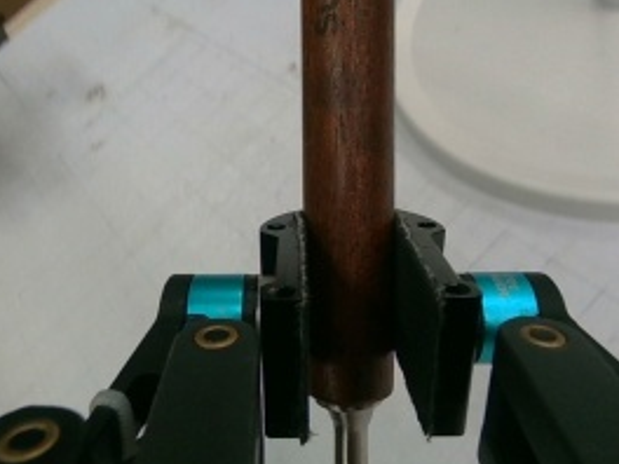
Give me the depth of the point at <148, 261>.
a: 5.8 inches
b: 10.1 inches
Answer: b
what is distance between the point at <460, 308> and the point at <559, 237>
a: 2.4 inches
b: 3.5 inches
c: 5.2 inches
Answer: c
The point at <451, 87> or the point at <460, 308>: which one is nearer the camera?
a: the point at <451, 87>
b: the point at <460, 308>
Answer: b
